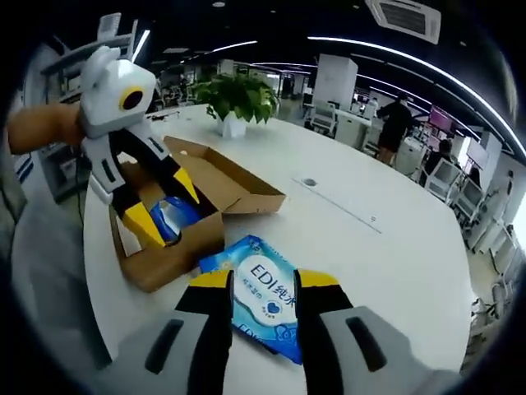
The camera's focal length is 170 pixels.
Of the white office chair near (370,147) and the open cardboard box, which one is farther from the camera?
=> white office chair
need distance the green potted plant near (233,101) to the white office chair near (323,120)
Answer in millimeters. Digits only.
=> 2836
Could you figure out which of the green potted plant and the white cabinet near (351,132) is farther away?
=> white cabinet
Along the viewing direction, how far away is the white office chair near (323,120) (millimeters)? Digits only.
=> 2933
